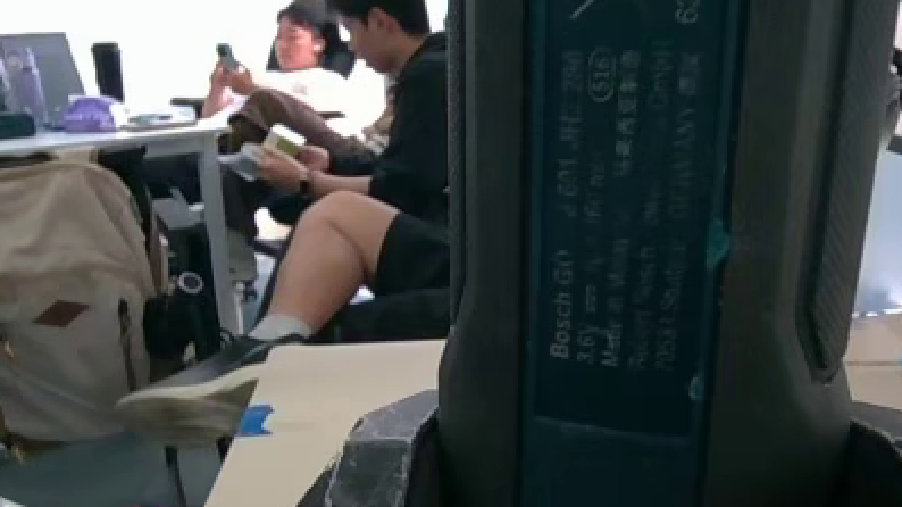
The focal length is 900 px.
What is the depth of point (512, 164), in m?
0.07
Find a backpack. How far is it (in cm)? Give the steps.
Position in the image: (35, 305)
Edges: (28, 166), (65, 438)
Size in the image = √((65 - 28)² + (438 - 166)²) = 275 px
Real size ≈ 38.9 cm
Depth = focal length · real size / size in the image = 900 · 38.9 / 275 = 127.3 cm
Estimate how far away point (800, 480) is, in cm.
7.5
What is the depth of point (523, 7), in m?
0.06
